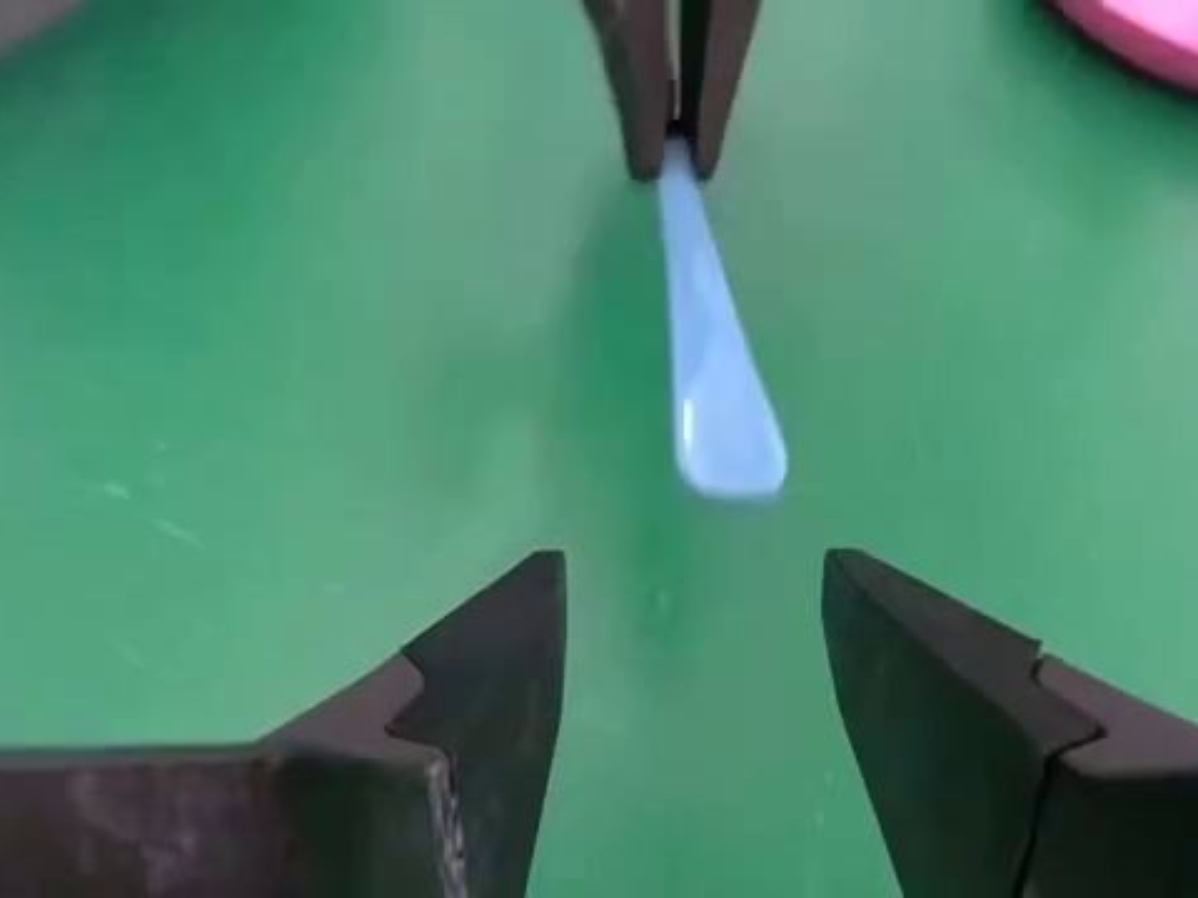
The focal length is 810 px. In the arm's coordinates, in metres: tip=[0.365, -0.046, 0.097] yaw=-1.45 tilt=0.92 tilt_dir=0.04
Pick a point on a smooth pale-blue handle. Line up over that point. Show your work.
Smooth pale-blue handle: at (727, 425)
Spot straight below the gripper: (630, 764)
Error right in the image: about 0.011 m
Error up in the image: about 0.045 m
Image right, in the arm's axes = (cos(yaw), sin(yaw)) = (cos(-1.45), sin(-1.45)) = (0.121, -0.993)
Image up, in the arm's axes = (-sin(yaw), cos(yaw)) = (0.993, 0.121)
Move = error right * image right + error up * image up = 0.011 * (0.121, -0.993) + 0.045 * (0.993, 0.121) = (0.046, -0.005) m
Goal = tip + move = (0.365, -0.046) + (0.046, -0.005) = (0.411, -0.051) m
Distance to move = sqrt(0.046^2 + (-0.005)^2) = 0.046 m
Lined up before moving (within 0.02 m)? 0.046 >= 0.02, so no
